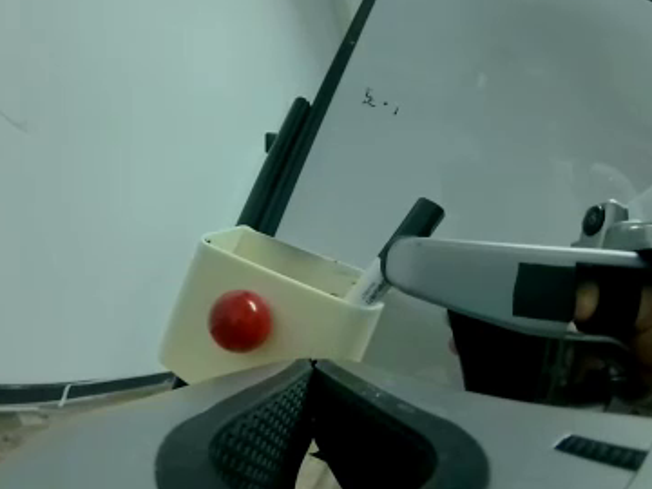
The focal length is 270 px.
<question>the round red magnet, width
[a] 100 mm
[b] 44 mm
[c] 29 mm
[d] 66 mm</question>
<answer>[c]</answer>
<question>For the round red magnet and the cream plastic tray, whose distance to the camera is larger?
[a] the cream plastic tray
[b] the round red magnet</question>
<answer>[a]</answer>
